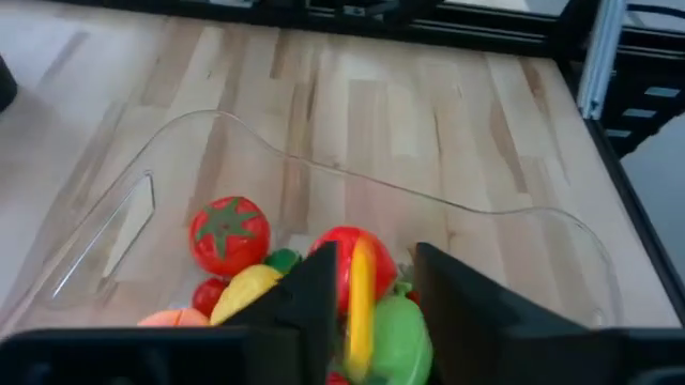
Query: How big is the sideways gap from the hand to the produce at (229, 226), and which way?
Options: right: 86mm | left: 86mm
Result: left: 86mm
Query: i need the depth for the produce at (229, 226)
Options: 149mm | 226mm
Result: 226mm
